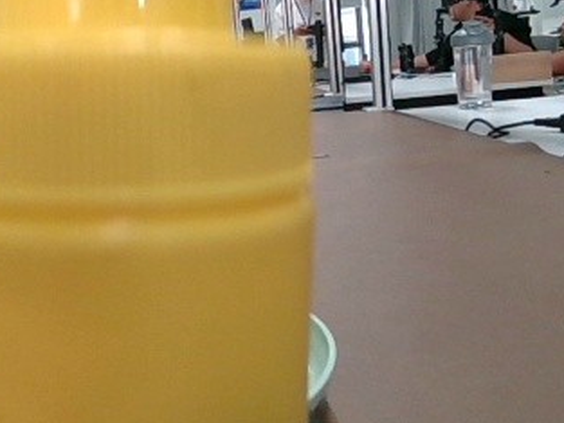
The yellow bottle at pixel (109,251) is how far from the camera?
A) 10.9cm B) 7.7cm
B

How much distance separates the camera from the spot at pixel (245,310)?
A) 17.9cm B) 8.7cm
B

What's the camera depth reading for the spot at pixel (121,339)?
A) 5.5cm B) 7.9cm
B

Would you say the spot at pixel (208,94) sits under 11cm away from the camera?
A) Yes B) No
A

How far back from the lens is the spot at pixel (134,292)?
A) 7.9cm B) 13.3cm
A

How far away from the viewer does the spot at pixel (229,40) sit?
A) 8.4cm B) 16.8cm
A

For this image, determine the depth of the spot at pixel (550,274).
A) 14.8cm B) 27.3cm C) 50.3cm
C

